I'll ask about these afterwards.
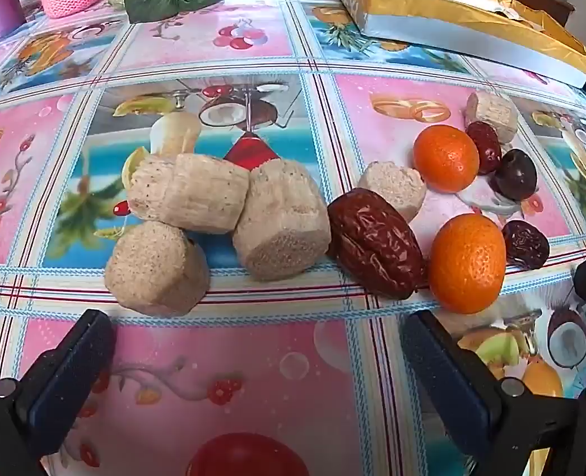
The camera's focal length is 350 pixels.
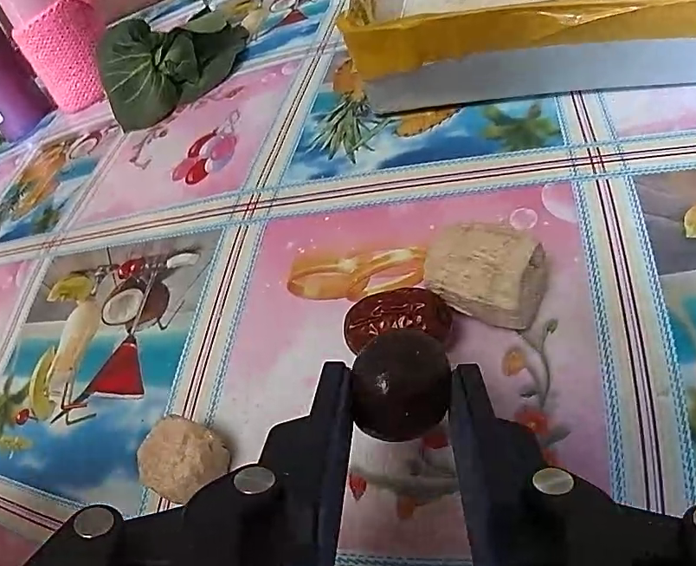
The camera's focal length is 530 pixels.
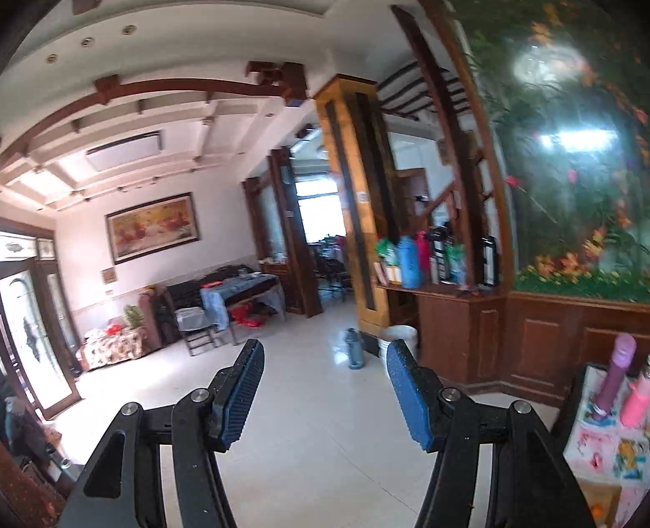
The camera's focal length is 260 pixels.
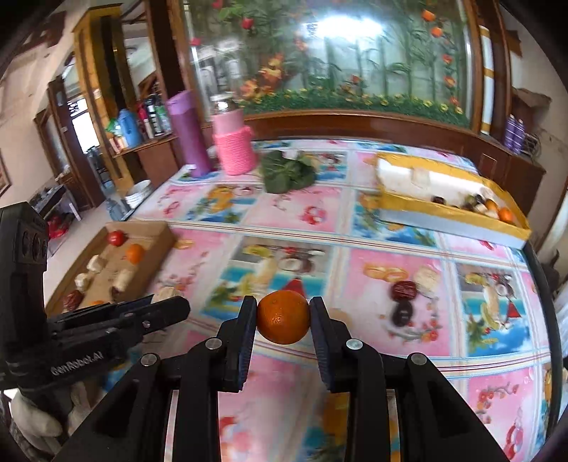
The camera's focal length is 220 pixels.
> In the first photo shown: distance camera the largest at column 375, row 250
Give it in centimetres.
11.3
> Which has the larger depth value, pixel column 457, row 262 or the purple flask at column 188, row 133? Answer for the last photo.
purple flask at column 188, row 133
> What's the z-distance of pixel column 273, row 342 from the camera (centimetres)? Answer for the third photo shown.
306.2
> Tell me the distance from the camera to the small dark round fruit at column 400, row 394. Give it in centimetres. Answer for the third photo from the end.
11.3
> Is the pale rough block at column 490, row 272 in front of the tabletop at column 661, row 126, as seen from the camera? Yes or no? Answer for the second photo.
Yes
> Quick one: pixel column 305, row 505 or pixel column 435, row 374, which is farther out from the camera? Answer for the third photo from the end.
pixel column 435, row 374
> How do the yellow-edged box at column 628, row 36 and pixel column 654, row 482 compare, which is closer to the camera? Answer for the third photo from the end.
pixel column 654, row 482
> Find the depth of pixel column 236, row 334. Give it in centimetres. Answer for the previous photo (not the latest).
352.0
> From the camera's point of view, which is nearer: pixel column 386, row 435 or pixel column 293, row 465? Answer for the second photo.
pixel column 293, row 465
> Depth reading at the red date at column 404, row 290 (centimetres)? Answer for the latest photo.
19.2
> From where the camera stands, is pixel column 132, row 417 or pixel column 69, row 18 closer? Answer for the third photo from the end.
pixel column 132, row 417
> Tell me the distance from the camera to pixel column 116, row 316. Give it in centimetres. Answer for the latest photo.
13.3
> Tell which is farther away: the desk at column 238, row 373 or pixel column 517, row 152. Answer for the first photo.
pixel column 517, row 152
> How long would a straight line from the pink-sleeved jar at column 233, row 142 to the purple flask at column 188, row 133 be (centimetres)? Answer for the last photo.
12.6
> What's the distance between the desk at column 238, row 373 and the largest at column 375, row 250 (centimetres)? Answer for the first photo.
6.1
